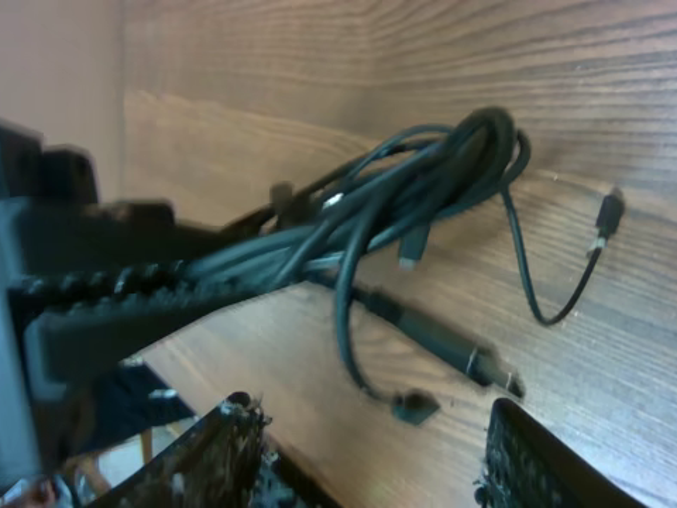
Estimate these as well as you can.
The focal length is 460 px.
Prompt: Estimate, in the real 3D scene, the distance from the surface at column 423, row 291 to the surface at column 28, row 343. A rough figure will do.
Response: 287 mm

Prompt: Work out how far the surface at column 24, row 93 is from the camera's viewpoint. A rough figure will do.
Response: 661 mm

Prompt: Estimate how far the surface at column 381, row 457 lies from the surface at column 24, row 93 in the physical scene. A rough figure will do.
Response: 667 mm

